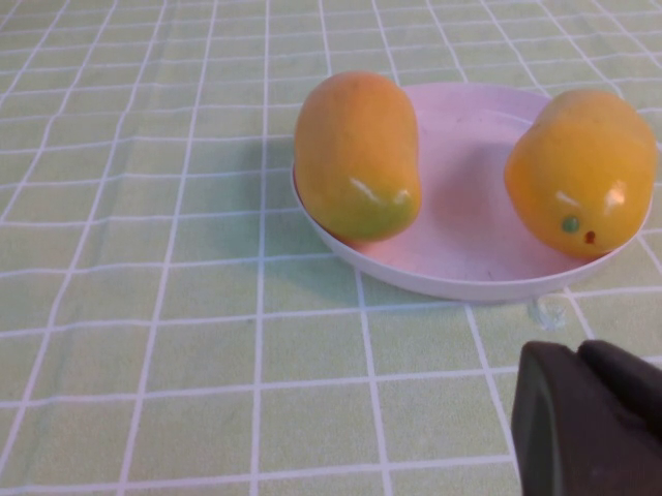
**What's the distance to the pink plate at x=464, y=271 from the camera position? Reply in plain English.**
Looks like 31 centimetres.

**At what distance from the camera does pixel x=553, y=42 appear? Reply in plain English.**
Estimated at 50 centimetres.

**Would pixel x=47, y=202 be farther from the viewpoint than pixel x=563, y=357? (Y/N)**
Y

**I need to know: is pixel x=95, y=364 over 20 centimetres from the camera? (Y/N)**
Y

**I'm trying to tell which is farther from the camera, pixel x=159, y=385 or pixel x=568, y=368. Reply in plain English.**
Pixel x=159, y=385 is further.

